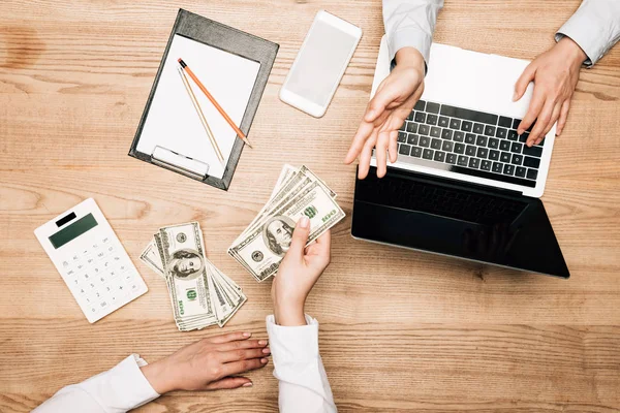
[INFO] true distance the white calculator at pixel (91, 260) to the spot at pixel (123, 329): 0.12 metres.
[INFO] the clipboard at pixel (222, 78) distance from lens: 1.27 metres.
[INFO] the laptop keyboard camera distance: 1.23 metres.
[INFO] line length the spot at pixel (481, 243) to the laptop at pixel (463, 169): 0.11 metres.
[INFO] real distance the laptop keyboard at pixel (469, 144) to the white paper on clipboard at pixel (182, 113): 0.44 metres.
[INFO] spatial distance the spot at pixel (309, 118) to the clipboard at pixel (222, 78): 0.15 metres.
